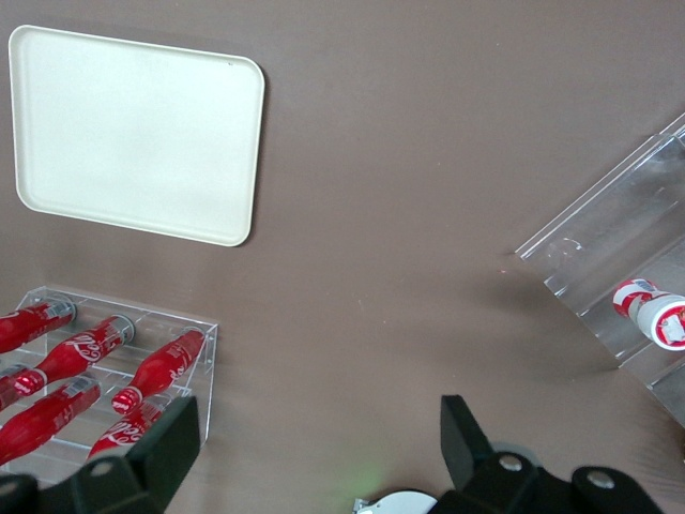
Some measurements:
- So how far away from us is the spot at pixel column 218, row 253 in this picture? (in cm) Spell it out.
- sixty-three centimetres
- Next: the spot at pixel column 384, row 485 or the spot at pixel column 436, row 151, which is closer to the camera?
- the spot at pixel column 436, row 151
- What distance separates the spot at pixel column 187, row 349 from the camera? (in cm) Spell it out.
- sixty centimetres
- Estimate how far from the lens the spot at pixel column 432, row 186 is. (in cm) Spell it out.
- fifty-eight centimetres
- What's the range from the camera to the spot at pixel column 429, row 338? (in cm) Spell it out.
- sixty-three centimetres
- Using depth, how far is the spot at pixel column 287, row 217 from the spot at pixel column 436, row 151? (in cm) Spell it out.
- twenty-three centimetres
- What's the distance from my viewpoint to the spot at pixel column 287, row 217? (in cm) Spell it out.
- sixty-one centimetres
